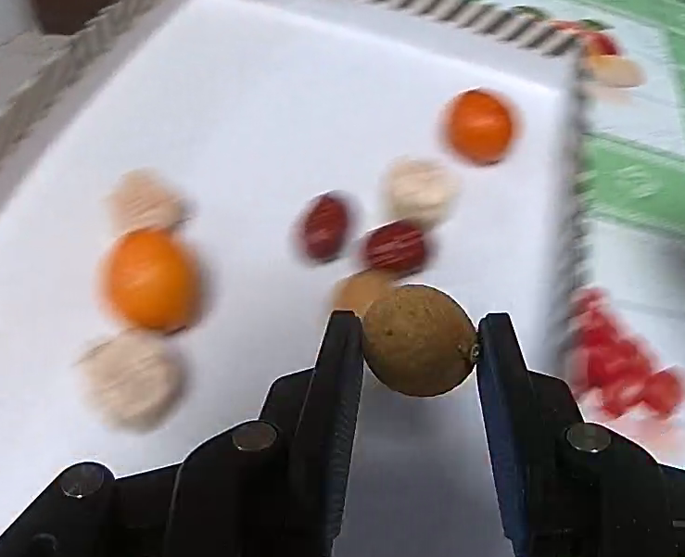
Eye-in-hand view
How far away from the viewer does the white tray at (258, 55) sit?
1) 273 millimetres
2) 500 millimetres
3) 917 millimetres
1

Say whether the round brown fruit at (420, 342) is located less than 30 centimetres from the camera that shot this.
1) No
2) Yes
2

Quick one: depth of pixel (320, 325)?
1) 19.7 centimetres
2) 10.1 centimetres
1

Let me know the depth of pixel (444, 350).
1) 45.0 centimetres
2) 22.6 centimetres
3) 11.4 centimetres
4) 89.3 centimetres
3

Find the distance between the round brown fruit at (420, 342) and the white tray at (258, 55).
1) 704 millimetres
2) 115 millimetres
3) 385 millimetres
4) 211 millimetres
4

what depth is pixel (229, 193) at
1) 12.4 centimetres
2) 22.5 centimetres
2

